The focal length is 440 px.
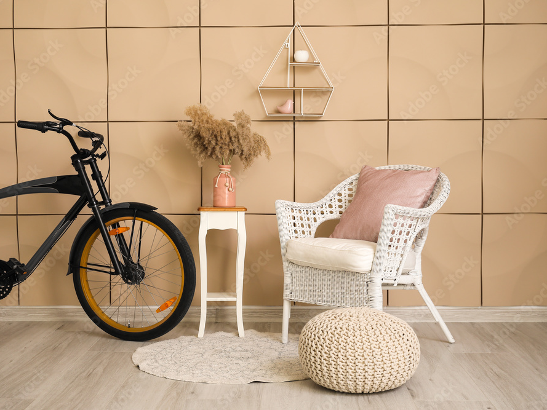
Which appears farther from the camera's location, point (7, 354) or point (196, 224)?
point (196, 224)

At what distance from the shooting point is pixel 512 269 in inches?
114

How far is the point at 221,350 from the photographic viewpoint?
90.7 inches

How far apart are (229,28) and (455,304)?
7.64 feet

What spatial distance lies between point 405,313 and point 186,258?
1.47 m

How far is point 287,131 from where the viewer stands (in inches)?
115

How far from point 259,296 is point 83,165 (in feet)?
4.49

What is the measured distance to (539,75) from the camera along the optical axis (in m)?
2.85

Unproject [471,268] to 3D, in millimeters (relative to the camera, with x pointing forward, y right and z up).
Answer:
(2894, 1291, -413)

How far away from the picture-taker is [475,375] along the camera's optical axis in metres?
1.98

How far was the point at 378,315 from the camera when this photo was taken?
187 centimetres

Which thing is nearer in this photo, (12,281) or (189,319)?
(12,281)

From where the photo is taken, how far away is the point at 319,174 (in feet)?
9.57

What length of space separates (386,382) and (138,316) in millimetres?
1740

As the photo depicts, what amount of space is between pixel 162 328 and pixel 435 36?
246 cm

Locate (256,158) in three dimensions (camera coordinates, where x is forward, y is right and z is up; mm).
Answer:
(2907, -114, 304)

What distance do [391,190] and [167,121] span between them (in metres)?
1.50

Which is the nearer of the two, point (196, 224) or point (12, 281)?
point (12, 281)

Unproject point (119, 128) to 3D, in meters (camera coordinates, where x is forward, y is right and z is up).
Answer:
(2.91, -1.02, 0.51)

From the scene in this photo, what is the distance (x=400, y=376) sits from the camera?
1.76m

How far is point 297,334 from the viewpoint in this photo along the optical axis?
2.59 m
